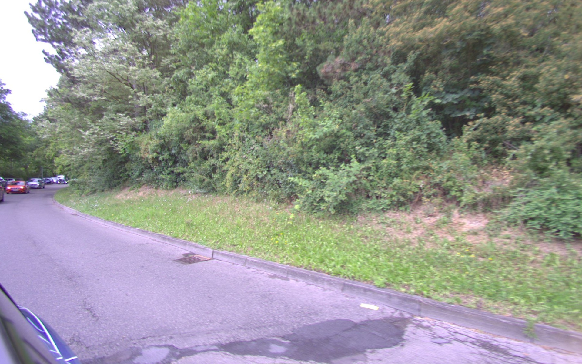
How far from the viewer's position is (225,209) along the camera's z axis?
26.3 feet

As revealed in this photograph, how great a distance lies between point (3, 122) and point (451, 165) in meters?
50.4

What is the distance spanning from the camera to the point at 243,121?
1009cm

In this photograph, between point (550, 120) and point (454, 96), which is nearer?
point (550, 120)

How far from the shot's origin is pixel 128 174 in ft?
61.4

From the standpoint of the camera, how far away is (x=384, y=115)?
671 centimetres

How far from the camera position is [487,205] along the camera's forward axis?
5047 millimetres

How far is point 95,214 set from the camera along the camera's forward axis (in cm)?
1155

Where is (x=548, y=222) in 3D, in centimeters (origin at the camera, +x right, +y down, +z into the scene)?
(371, 57, 429)

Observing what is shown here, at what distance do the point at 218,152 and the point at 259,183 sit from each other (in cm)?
264

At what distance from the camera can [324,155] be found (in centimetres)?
703

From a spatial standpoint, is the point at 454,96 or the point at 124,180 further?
the point at 124,180

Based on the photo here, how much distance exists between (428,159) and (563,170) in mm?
2099

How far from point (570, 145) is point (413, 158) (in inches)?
90.5

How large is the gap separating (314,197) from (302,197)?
467mm

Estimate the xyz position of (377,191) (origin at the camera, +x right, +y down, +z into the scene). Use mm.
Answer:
(1914, 208, 6329)

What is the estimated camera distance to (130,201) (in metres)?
12.6

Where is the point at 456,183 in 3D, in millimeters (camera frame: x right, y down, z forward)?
(3030, 49, 5377)

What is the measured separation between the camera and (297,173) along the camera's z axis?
22.0 ft

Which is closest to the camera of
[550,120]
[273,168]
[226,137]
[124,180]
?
[550,120]

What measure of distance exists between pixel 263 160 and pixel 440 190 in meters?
4.62

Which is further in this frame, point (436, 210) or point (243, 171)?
point (243, 171)

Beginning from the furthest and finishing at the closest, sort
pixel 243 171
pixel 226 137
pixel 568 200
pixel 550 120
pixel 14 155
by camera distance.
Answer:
pixel 14 155 > pixel 226 137 > pixel 243 171 > pixel 550 120 > pixel 568 200
